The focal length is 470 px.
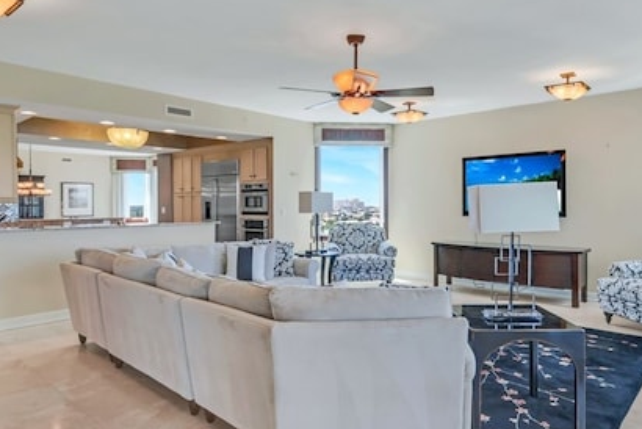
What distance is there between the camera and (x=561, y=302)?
19.5ft

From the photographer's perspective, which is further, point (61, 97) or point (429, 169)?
point (429, 169)

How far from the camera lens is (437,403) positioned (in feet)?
7.06

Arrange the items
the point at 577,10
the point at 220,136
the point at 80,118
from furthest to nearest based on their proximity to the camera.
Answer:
the point at 220,136
the point at 80,118
the point at 577,10

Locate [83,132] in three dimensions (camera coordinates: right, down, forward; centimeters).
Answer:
(-368, -128, 762)

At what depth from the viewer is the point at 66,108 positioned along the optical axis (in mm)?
5267

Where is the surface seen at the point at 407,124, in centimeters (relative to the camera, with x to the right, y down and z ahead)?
(147, -150, 781)

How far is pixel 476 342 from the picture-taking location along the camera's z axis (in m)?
2.46

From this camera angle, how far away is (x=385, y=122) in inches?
304

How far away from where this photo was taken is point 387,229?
8.12 metres

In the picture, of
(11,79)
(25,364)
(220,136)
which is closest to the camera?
(25,364)

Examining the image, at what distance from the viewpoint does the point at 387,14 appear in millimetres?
3342

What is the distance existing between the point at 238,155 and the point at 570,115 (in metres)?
4.97

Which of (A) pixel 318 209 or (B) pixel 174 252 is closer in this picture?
(B) pixel 174 252

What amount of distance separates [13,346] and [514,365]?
4278 mm

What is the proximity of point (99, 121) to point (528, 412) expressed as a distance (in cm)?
559

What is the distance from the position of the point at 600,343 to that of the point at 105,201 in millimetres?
11236

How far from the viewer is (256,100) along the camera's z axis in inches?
247

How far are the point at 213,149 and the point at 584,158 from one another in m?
5.77

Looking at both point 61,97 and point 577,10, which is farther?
point 61,97

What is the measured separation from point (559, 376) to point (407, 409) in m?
1.83

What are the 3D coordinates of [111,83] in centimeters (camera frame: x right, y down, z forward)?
(-233, -147, 546)

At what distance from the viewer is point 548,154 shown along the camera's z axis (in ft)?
20.5
